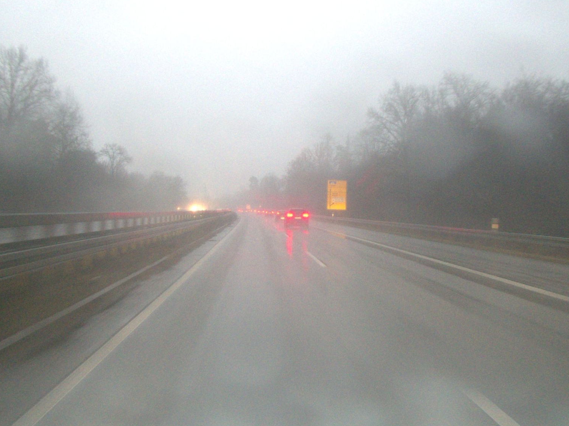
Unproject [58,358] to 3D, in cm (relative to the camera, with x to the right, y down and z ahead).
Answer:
(-231, 142, 623)

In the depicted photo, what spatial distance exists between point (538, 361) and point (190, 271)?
31.4 ft

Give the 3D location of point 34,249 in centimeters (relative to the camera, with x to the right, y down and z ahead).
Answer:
(-381, 53, 925)

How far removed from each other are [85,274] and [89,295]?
2.66m

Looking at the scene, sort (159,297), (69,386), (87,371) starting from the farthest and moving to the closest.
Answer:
1. (159,297)
2. (87,371)
3. (69,386)

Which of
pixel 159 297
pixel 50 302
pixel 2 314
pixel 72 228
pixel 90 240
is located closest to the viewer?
pixel 2 314

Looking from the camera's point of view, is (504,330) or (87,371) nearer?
(87,371)

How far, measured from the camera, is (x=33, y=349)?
6.76 metres

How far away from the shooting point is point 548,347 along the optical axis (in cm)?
703

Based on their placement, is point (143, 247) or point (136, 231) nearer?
point (136, 231)

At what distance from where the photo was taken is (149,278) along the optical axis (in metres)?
13.4

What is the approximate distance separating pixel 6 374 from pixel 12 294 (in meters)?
4.31

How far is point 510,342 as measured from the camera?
7419 millimetres

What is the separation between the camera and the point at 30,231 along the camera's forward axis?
9.92 m

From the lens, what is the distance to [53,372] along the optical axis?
581cm

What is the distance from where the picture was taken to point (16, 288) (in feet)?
33.9

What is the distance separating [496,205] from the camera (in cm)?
2618

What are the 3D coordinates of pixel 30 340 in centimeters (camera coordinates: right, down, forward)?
(-285, 137, 682)

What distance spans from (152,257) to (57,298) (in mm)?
8410

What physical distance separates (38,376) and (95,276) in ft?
21.8

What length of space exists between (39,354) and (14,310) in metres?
1.57

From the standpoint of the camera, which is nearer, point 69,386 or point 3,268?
point 69,386

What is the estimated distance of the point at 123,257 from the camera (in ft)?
53.7
